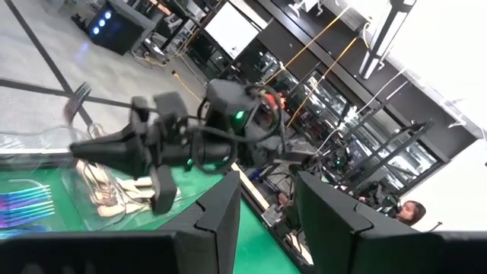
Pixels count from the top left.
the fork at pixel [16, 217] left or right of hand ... left
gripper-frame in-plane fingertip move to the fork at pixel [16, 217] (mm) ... 297 to the left, 140 down
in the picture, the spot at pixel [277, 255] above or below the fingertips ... below
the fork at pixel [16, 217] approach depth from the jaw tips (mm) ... 155
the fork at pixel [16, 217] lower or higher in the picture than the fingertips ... lower
